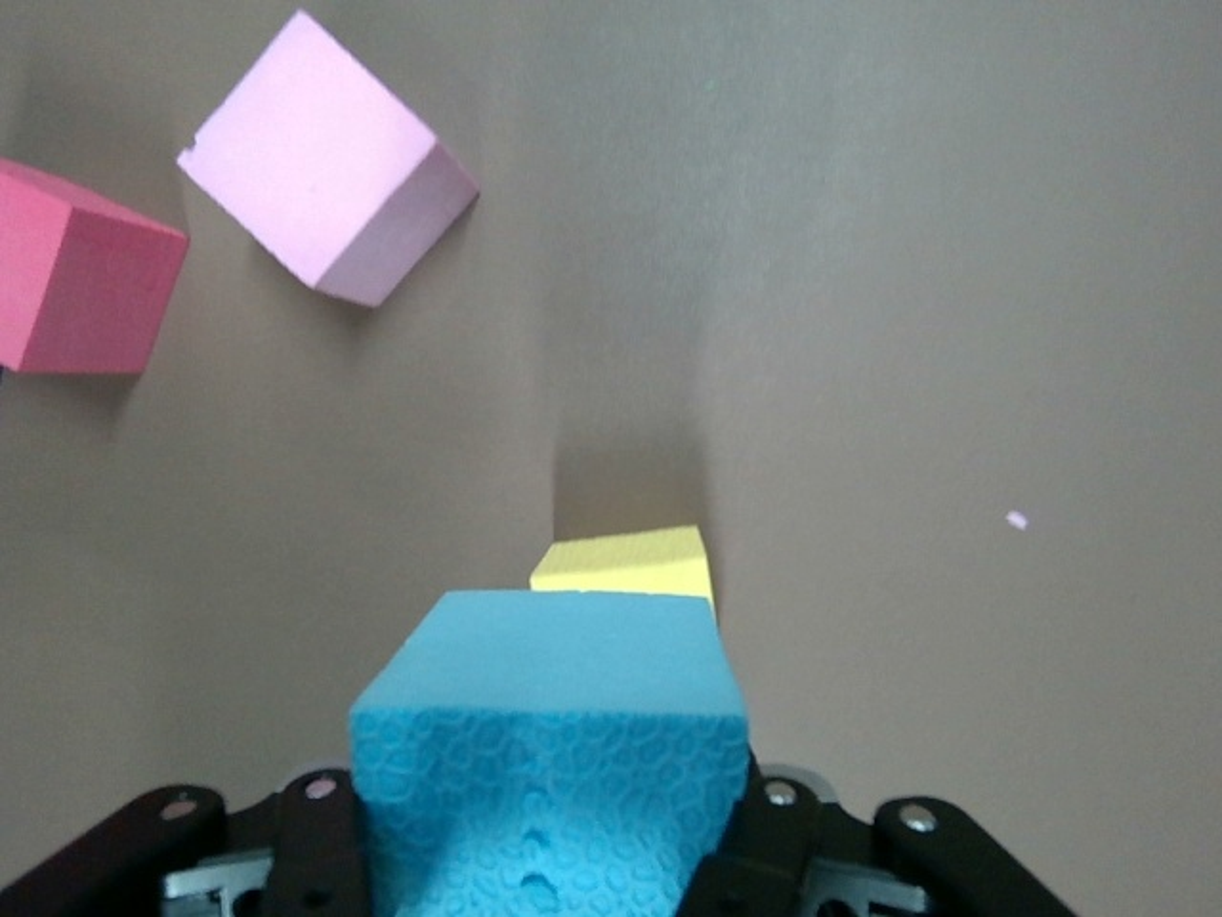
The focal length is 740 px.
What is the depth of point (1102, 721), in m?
0.30
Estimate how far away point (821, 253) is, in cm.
28.7
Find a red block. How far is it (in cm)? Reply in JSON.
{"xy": [79, 268], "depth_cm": 25.1}
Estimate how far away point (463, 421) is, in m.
0.30
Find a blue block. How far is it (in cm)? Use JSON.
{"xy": [550, 746], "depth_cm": 10.7}
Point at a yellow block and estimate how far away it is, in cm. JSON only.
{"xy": [627, 566], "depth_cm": 24.8}
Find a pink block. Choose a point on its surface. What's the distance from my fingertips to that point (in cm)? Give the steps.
Where the fingertips would meet: at (570, 746), depth ≈ 16.4 cm
Pink block: at (331, 159), depth ≈ 23.3 cm
Ahead = object depth − fingertip depth = 23.3 − 16.4 = 6.9 cm
Right of the fingertips ≈ -8.0 cm
Down from the fingertips ≈ -16.0 cm
Distance = √(ahead² + right² + down²) = √(6.9² + (-8.0)² + (-16.0)²) = 19.2 cm
